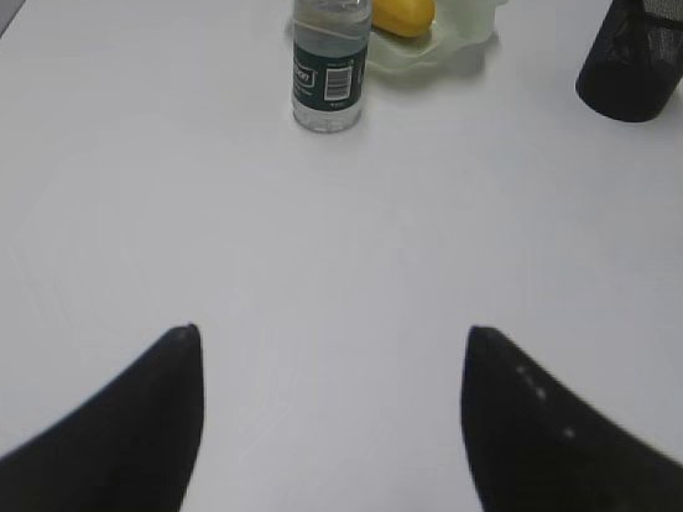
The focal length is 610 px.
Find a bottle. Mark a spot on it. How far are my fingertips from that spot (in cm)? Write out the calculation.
Where the fingertips would meet: at (330, 368), depth ≈ 12.0 cm
Bottle: at (333, 5), depth ≈ 41.6 cm
Ahead = object depth − fingertip depth = 41.6 − 12.0 = 29.6 cm
Right of the fingertips ≈ 0.8 cm
Down from the fingertips ≈ -17.0 cm
Straight-line distance = √(ahead² + right² + down²) = √(29.6² + 0.8² + (-17.0)²) = 34.1 cm
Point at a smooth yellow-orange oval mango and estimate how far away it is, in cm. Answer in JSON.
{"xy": [405, 9], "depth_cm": 56.9}
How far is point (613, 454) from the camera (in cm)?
7.5
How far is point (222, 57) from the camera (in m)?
0.572
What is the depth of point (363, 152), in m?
0.496
